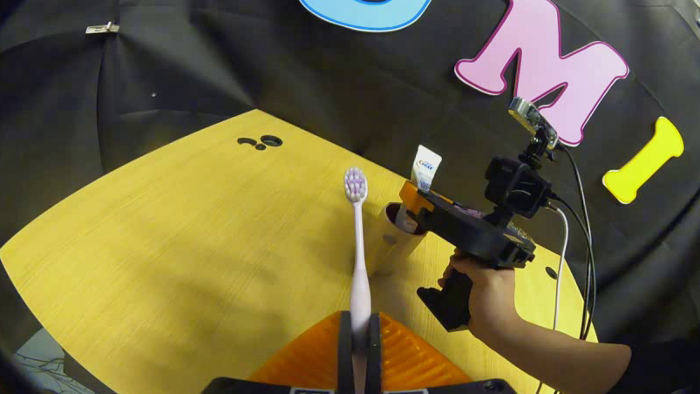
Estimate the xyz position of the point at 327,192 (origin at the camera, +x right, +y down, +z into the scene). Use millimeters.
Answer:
(-43, -10, 531)

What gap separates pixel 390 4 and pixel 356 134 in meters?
0.346

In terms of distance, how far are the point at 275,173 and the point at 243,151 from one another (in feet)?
0.313

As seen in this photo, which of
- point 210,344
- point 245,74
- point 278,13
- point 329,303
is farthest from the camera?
point 245,74

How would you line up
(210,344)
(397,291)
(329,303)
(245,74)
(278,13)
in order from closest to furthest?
(210,344) → (329,303) → (397,291) → (278,13) → (245,74)

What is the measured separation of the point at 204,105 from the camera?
62.2 cm

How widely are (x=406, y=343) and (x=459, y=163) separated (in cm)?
57.8

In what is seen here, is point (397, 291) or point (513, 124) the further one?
point (513, 124)

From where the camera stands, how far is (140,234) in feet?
0.924

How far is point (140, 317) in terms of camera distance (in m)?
0.201

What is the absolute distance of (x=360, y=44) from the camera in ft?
1.593

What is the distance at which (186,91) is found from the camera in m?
0.573

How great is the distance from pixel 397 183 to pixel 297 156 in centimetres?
24.9

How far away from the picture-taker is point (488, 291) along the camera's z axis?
0.727 feet

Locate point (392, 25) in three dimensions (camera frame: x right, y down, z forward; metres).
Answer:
(0.078, -0.373, 0.437)

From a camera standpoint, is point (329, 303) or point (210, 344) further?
point (329, 303)

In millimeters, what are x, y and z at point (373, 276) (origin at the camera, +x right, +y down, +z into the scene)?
(34, 134, 395)

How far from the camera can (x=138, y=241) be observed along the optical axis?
0.272 metres

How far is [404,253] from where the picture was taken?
1.206 ft

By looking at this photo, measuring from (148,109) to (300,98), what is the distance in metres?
0.417

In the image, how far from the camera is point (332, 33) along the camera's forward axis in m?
0.481

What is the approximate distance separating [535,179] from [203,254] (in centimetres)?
39.0

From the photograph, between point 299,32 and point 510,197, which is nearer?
point 510,197
